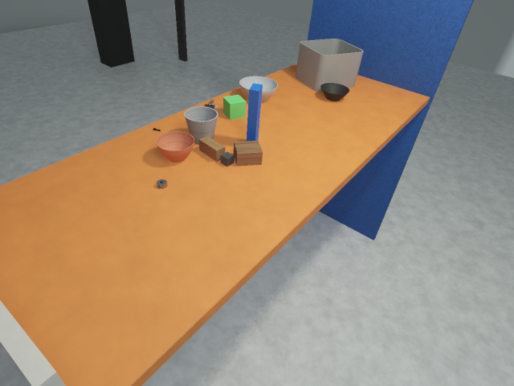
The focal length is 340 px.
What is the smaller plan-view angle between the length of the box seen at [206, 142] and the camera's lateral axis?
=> 45 degrees.
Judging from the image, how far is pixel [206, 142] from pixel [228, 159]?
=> 80 mm.
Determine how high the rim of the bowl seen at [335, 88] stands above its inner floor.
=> 34 mm.
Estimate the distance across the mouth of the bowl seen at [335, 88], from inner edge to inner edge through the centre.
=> 102 mm.
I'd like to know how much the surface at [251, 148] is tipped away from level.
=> 1 degree.
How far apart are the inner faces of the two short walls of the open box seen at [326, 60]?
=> 185 mm.
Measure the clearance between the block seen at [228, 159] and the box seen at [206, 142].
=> 7 mm.
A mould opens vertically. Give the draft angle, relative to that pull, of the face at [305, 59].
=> 0 degrees.
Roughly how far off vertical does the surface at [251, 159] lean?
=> 0 degrees.
